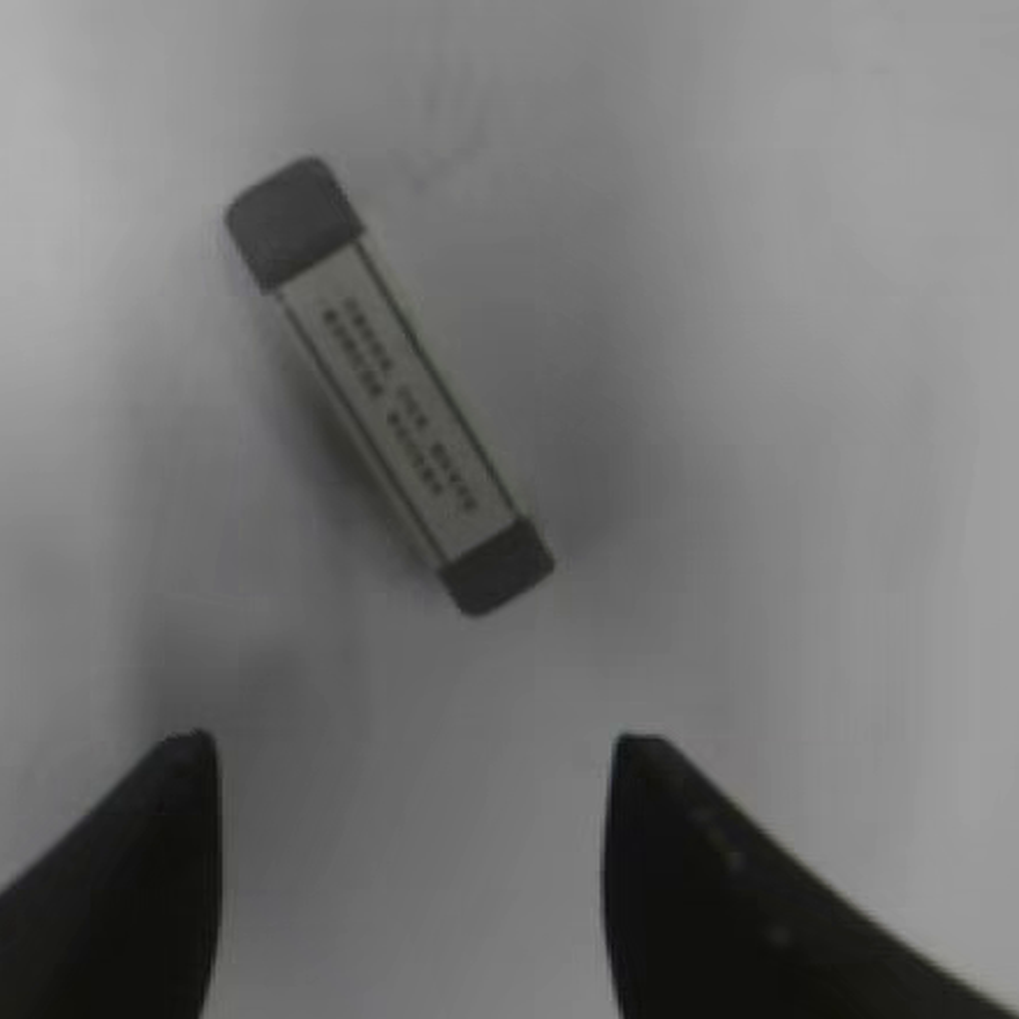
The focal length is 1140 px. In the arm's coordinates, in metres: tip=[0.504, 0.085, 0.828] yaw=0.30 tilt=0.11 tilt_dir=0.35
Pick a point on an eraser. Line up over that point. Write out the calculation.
Eraser: at (306, 248)
Where the gripper would land: (365, 606)
Error right in the image ≈ -0.008 m
Error up in the image ≈ 0.054 m
Image right, in the arm's axes = (cos(yaw), sin(yaw)) = (cos(0.30), sin(0.30)) = (0.955, 0.296)
Image up, in the arm's axes = (-sin(yaw), cos(yaw)) = (-0.296, 0.955)
Move = error right × image right + error up × image up = -0.008 × (0.955, 0.296) + 0.054 × (-0.296, 0.955) = (-0.024, 0.049) m
Goal = tip + move = (0.504, 0.085) + (-0.024, 0.049) = (0.480, 0.134) m
Distance to move = √((-0.024)² + 0.049²) = 0.055 m
Lined up to begin with (within 0.02 m)? 0.055 ≥ 0.02, so no
